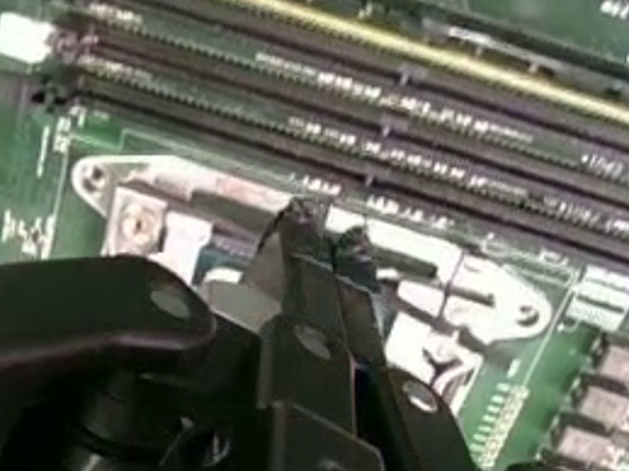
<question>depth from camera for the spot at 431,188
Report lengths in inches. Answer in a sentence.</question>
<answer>In camera coordinates, the spot at 431,188 has a depth of 7.6 inches.</answer>
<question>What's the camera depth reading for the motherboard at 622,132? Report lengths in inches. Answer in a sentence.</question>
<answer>The motherboard at 622,132 has a depth from the camera of 7.4 inches.</answer>
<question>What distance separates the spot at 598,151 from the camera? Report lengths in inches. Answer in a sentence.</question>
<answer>The photo places the spot at 598,151 at a depth of 7.4 inches.</answer>
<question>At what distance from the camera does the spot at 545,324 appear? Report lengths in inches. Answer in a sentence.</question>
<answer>From the viewpoint of this photo, the spot at 545,324 is 8.0 inches away.</answer>
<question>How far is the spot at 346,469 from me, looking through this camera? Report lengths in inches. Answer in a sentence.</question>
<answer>In camera coordinates, the spot at 346,469 has a depth of 3.6 inches.</answer>
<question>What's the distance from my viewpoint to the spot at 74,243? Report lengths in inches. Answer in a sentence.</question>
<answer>The spot at 74,243 appears at a camera distance of 8.1 inches.</answer>
